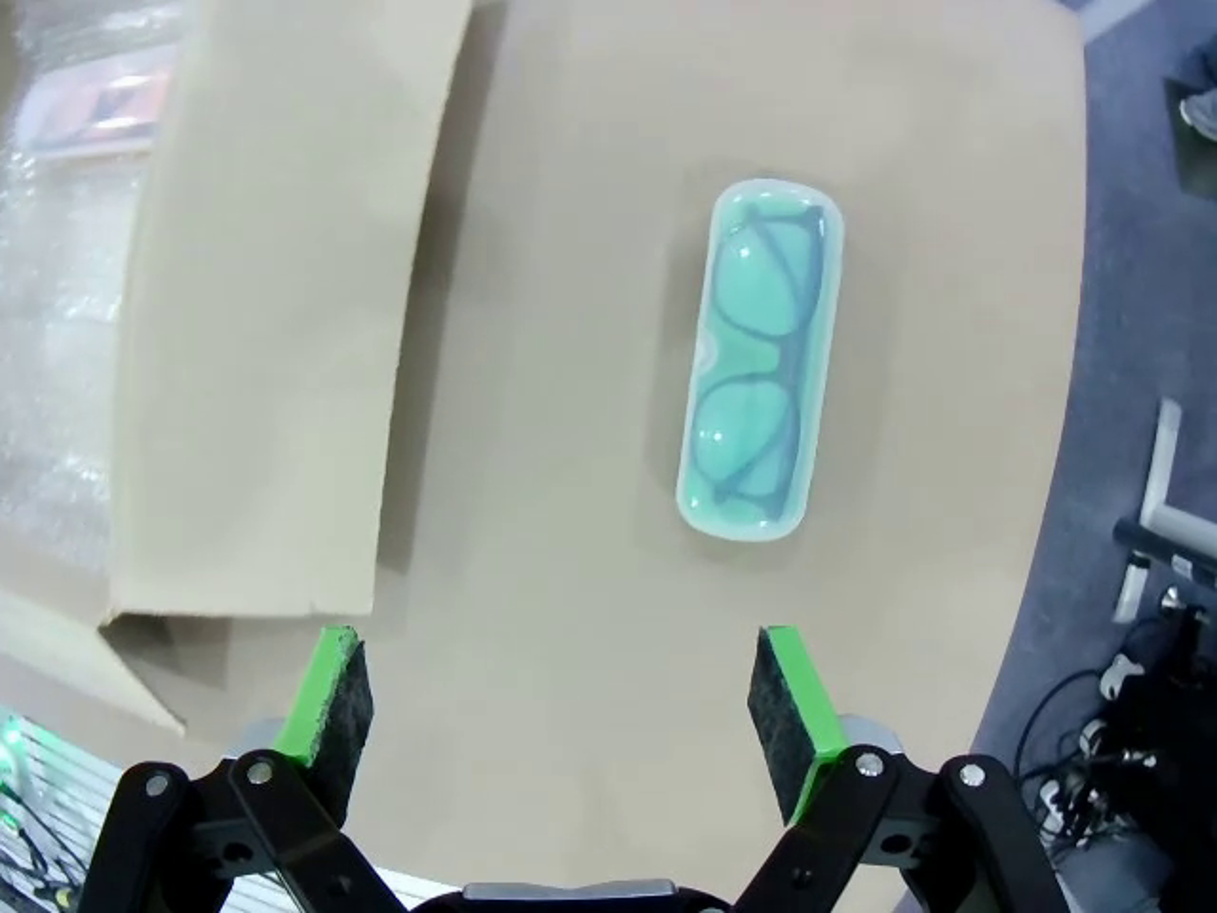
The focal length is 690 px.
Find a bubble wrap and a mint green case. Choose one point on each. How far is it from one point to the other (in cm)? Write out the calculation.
Bubble wrap: pixel (65, 208), depth: about 31.6 cm
Mint green case: pixel (771, 284), depth: about 29.2 cm
Gap across the image: about 42.4 cm
Depth gap = 31.6 - 29.2 = 2.4 cm
Straight-line distance = sqrt(gap across the image^2 + depth gap^2) = sqrt(42.4^2 + 2.4^2) = 42.5 cm
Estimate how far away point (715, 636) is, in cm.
33.9
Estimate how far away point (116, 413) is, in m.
0.24
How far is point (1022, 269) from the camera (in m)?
0.30
